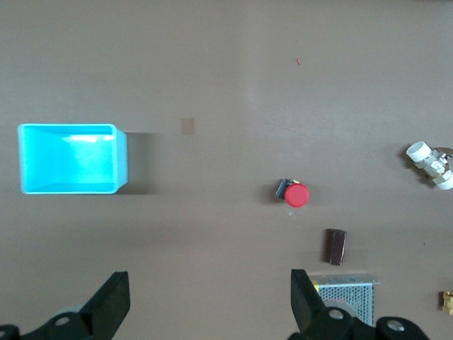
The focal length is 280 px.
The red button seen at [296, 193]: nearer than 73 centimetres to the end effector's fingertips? Yes.
